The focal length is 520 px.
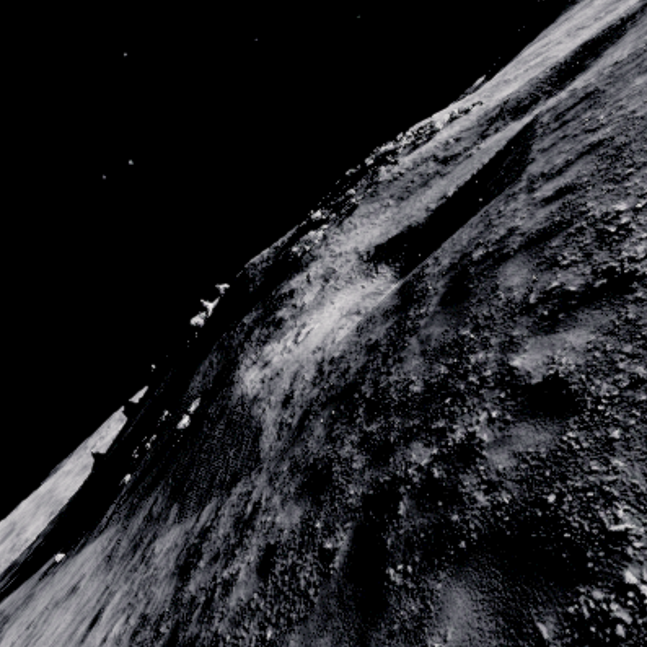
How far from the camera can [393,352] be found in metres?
8.05

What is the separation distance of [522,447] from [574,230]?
2.93 meters

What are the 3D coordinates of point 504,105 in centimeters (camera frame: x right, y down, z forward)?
(935, -1130, 2539)

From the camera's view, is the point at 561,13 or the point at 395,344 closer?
the point at 395,344

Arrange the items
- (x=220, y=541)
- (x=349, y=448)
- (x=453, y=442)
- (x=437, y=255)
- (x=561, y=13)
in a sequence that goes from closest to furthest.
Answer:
(x=453, y=442)
(x=349, y=448)
(x=220, y=541)
(x=437, y=255)
(x=561, y=13)

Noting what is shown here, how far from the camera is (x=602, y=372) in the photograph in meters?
3.43

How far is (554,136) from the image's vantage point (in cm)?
966

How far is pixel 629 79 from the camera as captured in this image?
8500 mm

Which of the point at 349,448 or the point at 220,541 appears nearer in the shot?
the point at 349,448

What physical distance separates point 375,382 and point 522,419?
395 centimetres

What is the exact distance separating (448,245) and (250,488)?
591 centimetres

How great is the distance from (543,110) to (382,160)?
2667cm

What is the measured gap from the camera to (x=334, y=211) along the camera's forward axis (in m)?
37.2

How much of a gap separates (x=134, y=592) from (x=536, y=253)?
10.2 meters

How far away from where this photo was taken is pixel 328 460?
23.3 feet

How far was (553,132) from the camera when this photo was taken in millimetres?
10018

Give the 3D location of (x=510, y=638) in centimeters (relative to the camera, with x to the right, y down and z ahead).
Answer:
(91, 150, 273)

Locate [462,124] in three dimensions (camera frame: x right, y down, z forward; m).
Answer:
(9.11, -13.10, 32.55)

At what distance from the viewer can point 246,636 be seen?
5.45 metres

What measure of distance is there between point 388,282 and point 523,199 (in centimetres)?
948

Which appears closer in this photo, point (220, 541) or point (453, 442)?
point (453, 442)

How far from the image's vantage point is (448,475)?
425 centimetres

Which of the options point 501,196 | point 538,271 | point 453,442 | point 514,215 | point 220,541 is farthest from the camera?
point 501,196
